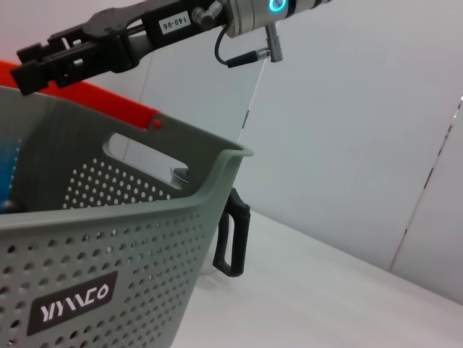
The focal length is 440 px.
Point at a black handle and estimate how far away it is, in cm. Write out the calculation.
Position in the image: (235, 209)
Edge pixels: (227, 274), (239, 196)
Apparent span = √((239 - 227)² + (274 - 196)²) = 79 px
Real span ≈ 10.0 cm
Distance = focal length · real span / apparent span = 440 · 10.0 / 79 = 55.7 cm
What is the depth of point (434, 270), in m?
0.841
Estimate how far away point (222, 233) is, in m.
0.557
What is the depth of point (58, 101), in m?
0.470
